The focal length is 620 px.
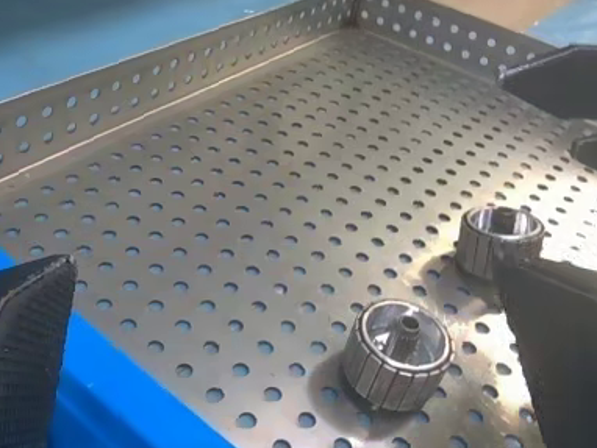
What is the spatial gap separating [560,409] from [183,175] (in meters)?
0.255

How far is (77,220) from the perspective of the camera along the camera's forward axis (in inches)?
10.90

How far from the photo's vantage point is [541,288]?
0.095m

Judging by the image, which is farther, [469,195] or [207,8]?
[207,8]

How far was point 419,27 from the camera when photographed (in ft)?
1.642

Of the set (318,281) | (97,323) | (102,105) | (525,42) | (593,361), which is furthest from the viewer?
(525,42)

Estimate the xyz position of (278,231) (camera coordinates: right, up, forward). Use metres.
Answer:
(-0.010, -0.004, 0.299)

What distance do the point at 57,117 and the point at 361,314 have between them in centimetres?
19.1

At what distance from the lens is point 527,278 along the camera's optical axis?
9.9cm

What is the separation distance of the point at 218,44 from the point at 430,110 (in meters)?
0.149

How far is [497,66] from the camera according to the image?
0.481 m

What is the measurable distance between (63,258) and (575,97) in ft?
0.754

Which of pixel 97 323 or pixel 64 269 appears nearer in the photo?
pixel 64 269

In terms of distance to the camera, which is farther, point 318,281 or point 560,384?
point 318,281

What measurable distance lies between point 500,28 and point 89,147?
316 mm

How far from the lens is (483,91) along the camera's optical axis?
46.8 cm

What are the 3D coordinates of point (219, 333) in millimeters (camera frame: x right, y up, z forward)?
(-31, -44, 242)

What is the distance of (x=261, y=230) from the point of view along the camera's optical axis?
29.7 centimetres

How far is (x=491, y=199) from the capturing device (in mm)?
358

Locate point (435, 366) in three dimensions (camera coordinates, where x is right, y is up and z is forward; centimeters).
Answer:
(4.7, -4.9, 22.0)

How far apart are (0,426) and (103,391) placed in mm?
77

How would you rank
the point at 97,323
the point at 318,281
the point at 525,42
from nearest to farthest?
the point at 97,323 → the point at 318,281 → the point at 525,42

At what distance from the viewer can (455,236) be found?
1.063ft
